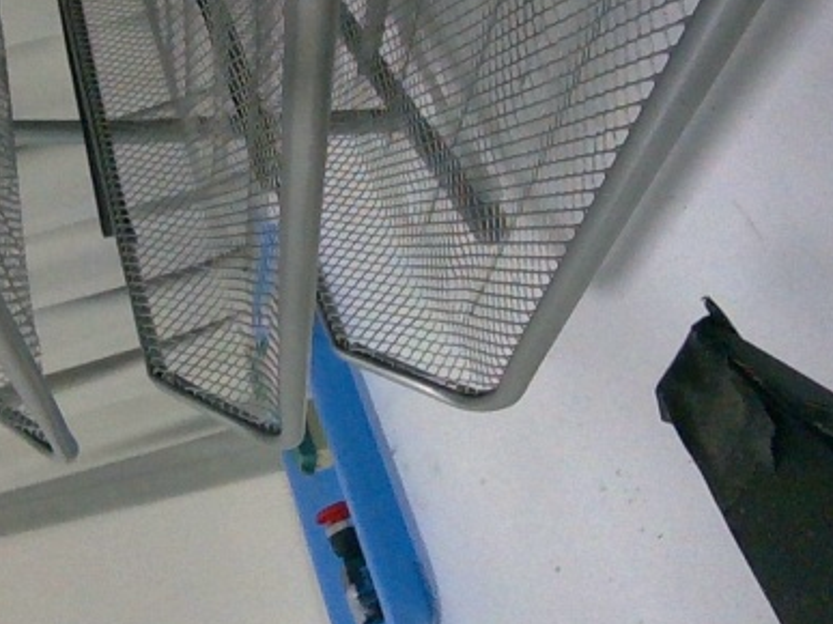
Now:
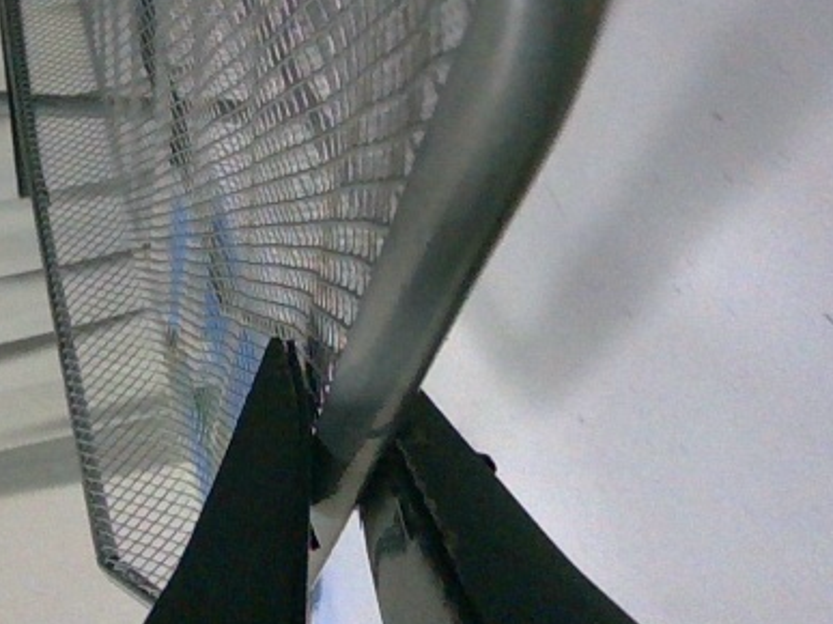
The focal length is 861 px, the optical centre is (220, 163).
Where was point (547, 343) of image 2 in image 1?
hidden
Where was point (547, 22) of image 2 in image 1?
moved
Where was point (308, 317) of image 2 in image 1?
moved
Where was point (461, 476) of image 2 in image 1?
on the gripper
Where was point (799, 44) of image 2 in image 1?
out of view
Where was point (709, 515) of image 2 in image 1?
out of view
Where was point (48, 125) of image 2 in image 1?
[130, 169]
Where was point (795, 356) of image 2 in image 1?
out of view
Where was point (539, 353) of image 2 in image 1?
hidden
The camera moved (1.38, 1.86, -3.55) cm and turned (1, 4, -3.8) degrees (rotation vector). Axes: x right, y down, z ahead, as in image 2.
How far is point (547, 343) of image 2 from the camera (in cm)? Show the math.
In image 1: hidden, so can't triangulate
Estimated depth ≈ 23.6 cm
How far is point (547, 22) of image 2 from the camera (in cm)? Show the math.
In image 1: it moved, so can't triangulate
Estimated depth ≈ 7.0 cm
